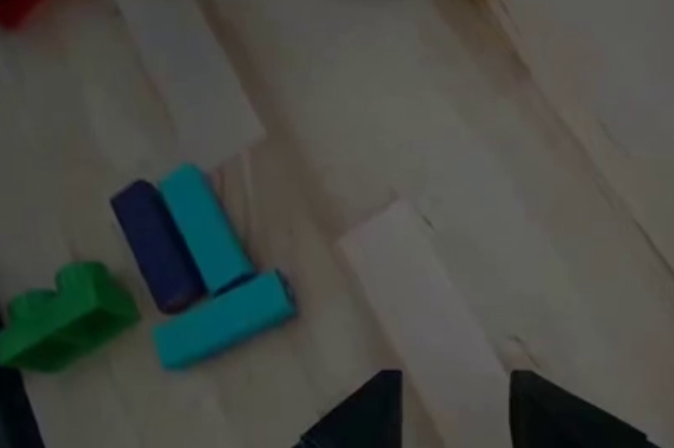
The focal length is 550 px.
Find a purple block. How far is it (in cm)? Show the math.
Pixel: (164, 260)
Edge pixels: (136, 256), (180, 236)
Size in the image = sqrt((180 - 136)^2 + (256 - 236)^2) = 48 px
True size ≈ 2.7 cm
Distance = focal length * true size / size in the image = 550 * 2.7 / 48 = 30.9 cm
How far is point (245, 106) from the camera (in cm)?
32.0
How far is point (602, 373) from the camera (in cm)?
25.6
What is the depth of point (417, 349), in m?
0.27
